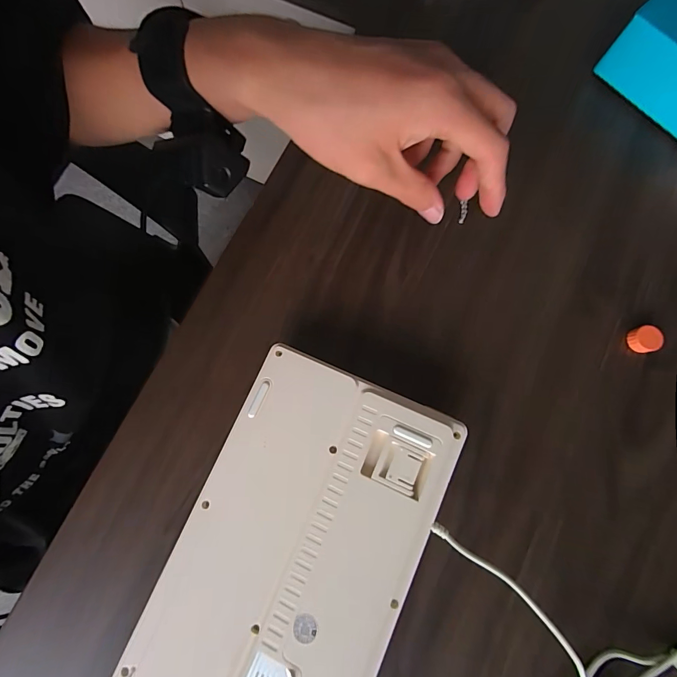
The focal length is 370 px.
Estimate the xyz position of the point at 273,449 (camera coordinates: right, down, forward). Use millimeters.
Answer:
(-41, 70, 233)

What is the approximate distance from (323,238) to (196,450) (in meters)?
0.183

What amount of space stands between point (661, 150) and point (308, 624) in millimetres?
440

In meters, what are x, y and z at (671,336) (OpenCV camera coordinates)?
(0.245, -0.001, 0.276)

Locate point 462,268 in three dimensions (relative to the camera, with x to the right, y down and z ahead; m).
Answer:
(0.097, -0.054, 0.289)

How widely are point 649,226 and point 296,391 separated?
12.06 inches

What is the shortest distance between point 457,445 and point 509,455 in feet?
0.176

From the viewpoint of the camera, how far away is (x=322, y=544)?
0.217m

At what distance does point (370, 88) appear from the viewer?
6.88 inches

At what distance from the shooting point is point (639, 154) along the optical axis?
31.5 centimetres

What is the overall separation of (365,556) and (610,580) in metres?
0.166

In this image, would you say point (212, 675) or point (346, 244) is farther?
point (346, 244)

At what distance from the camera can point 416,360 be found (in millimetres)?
272

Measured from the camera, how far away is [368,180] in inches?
8.19

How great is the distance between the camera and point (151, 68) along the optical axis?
0.207 metres

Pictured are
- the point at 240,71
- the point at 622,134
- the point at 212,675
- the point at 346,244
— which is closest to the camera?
the point at 240,71

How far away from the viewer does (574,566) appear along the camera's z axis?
24.2 cm

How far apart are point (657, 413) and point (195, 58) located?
0.371m

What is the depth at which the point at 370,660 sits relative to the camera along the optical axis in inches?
8.06

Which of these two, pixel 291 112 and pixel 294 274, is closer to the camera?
pixel 291 112

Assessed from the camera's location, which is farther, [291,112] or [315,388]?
[315,388]

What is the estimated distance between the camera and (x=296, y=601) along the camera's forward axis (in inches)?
8.30

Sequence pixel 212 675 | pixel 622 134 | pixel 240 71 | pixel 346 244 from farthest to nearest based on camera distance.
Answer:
pixel 622 134 > pixel 346 244 > pixel 212 675 > pixel 240 71
